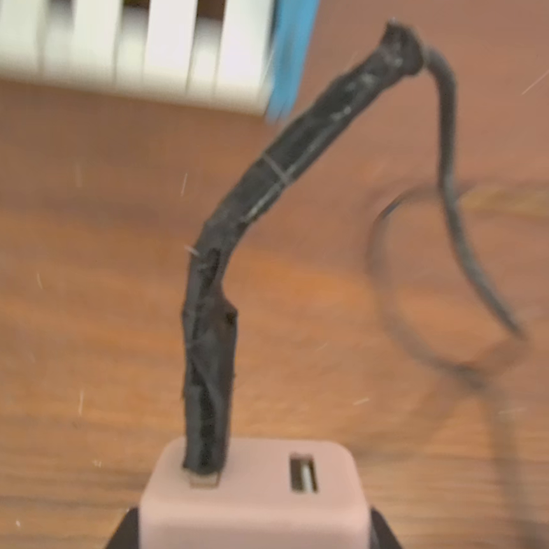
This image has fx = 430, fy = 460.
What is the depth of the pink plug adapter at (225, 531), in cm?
7.4
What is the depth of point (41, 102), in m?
0.199
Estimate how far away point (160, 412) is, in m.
0.197
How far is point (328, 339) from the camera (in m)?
0.207
